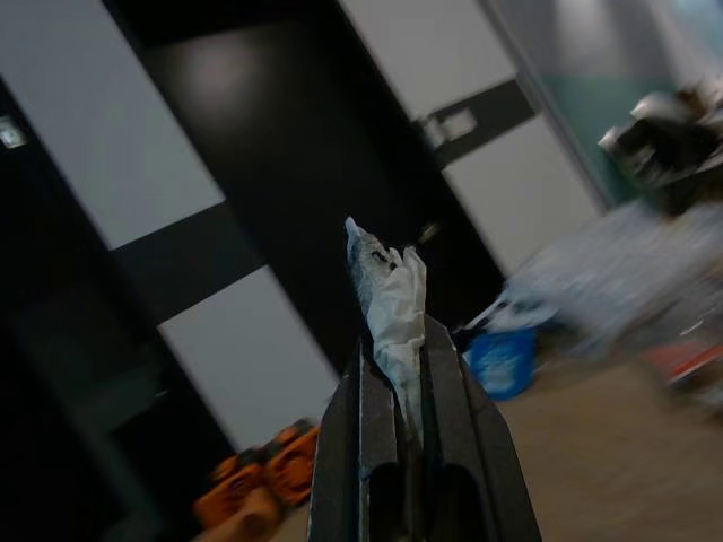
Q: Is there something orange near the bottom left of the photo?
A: Yes, there is.
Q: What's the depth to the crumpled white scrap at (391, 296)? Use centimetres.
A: 9.6 centimetres
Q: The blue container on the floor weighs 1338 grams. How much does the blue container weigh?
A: 1338 grams
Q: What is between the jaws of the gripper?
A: A crumpled grey-white scrap
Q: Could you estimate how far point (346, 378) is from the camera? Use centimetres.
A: 8.2 centimetres
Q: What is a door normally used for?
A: Entering or leaving a room
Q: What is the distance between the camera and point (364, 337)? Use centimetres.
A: 8.9 centimetres
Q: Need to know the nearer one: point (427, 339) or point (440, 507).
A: point (440, 507)
